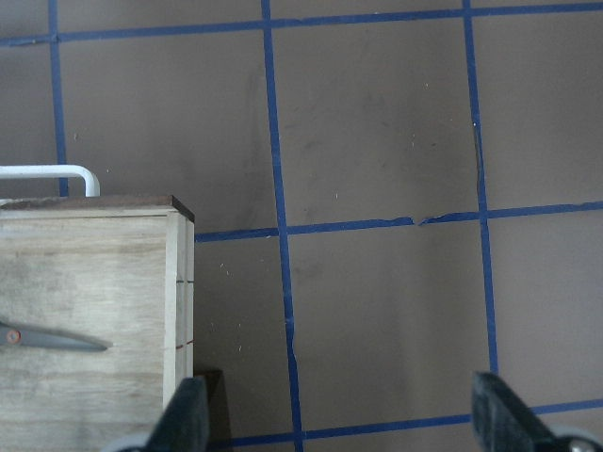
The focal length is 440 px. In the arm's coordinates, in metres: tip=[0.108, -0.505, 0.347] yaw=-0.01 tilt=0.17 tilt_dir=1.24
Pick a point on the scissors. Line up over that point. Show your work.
Scissors: pixel (11, 334)
Spot straight below the gripper: (301, 294)
Gap right in the image ≈ -0.257 m
Gap up in the image ≈ -0.019 m
Image right, in the arm's axes = (cos(yaw), sin(yaw)) = (cos(-0.01), sin(-0.01)) = (1.000, -0.010)
Image up, in the arm's axes = (-sin(yaw), cos(yaw)) = (0.010, 1.000)
Move = gap right × image right + gap up × image up = -0.257 × (1.000, -0.010) + (-0.019) × (0.010, 1.000) = (-0.257, -0.016) m
Goal = tip + move = (0.108, -0.505) + (-0.257, -0.016) = (-0.149, -0.521) m
Length of the move = √((-0.257)² + (-0.016)²) = 0.257 m
Lined up already (within 0.02 m)? 0.257 ≥ 0.02, so no
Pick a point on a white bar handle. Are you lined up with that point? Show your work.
White bar handle: pixel (28, 171)
Spot straight below the gripper: (301, 294)
Gap right in the image ≈ -0.236 m
Gap up in the image ≈ 0.122 m
Image right, in the arm's axes = (cos(yaw), sin(yaw)) = (cos(-0.01), sin(-0.01)) = (1.000, -0.010)
Image up, in the arm's axes = (-sin(yaw), cos(yaw)) = (0.010, 1.000)
Move = gap right × image right + gap up × image up = -0.236 × (1.000, -0.010) + 0.122 × (0.010, 1.000) = (-0.235, 0.124) m
Goal = tip + move = (0.108, -0.505) + (-0.235, 0.124) = (-0.127, -0.381) m
Length of the move = √((-0.235)² + 0.124²) = 0.266 m
Lined up (within 0.02 m)? 0.266 ≥ 0.02, so no
